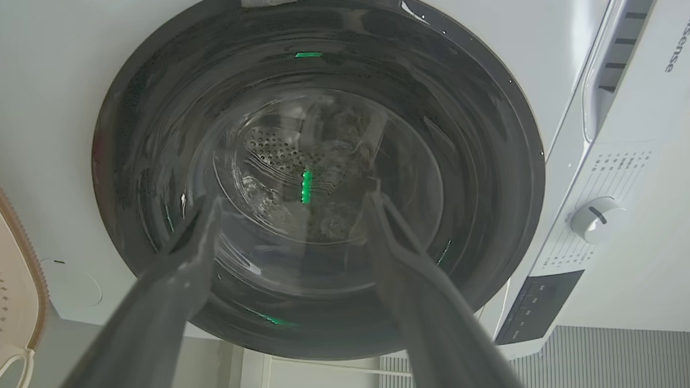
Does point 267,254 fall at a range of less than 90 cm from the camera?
Yes

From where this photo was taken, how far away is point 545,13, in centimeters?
Roughly 33.6 cm

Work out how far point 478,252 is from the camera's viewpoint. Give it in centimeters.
Roughly 45.2 cm

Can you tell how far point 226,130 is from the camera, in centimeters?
Roughly 41.5 cm

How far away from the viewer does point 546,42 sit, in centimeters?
Roughly 35.1 cm

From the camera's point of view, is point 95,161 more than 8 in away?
Yes

